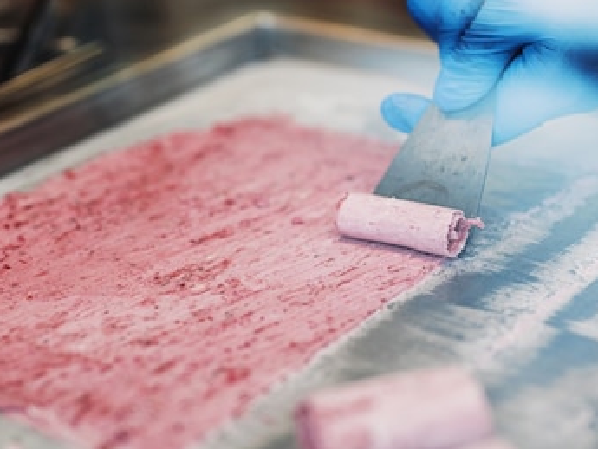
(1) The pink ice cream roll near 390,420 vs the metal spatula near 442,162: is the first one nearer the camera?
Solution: yep
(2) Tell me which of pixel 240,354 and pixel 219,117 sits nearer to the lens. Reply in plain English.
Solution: Of pixel 240,354 and pixel 219,117, the shallower in depth is pixel 240,354.
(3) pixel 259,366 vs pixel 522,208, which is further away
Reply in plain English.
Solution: Comparing pixel 259,366 with pixel 522,208, the object at greater depth is pixel 522,208.
